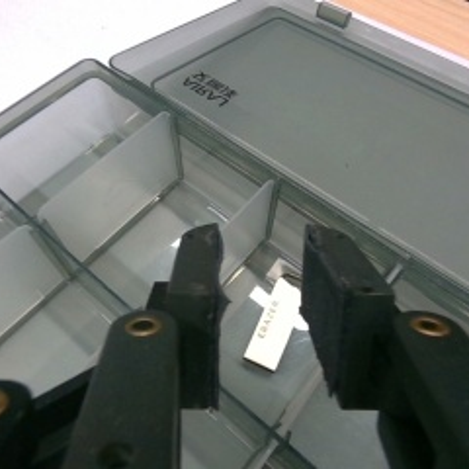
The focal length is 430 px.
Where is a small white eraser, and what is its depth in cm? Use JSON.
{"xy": [272, 335], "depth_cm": 15.3}
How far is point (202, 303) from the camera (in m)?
0.063
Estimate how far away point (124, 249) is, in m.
0.175
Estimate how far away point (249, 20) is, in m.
0.237
